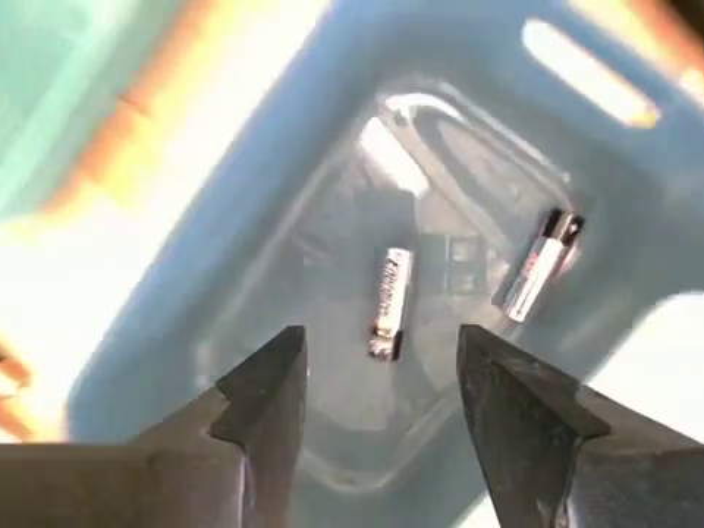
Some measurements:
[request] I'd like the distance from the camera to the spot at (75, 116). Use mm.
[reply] Approximately 215 mm.
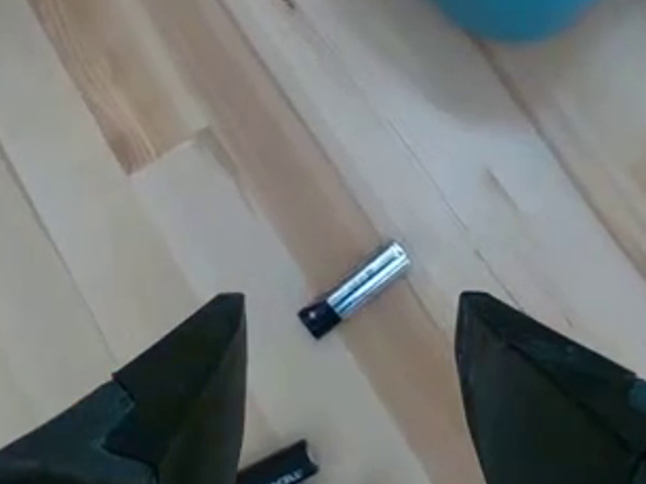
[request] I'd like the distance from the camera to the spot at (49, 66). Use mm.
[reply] Approximately 310 mm.
